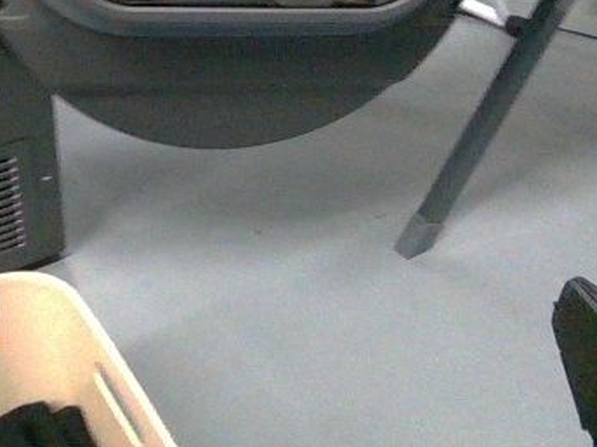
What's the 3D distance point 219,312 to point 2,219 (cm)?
about 28.5 cm
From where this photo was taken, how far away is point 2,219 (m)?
about 0.789 m
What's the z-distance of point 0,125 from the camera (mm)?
about 722 mm
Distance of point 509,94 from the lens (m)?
about 0.908 m
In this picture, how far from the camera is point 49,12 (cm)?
about 62.8 cm
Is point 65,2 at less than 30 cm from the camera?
no
